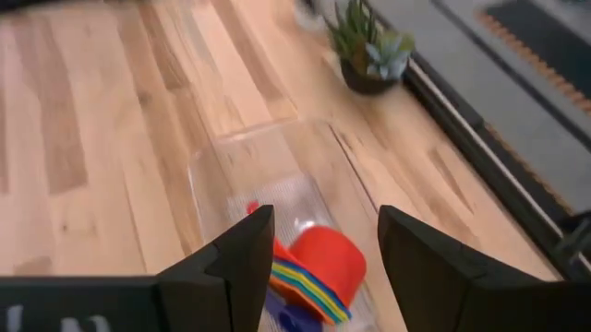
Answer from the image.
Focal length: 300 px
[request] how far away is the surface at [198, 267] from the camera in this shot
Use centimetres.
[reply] 6.2 centimetres
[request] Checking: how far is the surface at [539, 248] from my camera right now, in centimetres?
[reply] 38.3 centimetres
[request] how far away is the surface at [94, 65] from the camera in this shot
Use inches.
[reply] 19.7 inches
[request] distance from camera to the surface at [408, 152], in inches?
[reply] 17.7 inches
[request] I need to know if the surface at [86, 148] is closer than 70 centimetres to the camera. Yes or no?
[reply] yes
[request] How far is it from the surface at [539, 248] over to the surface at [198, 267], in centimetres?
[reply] 47.1 centimetres
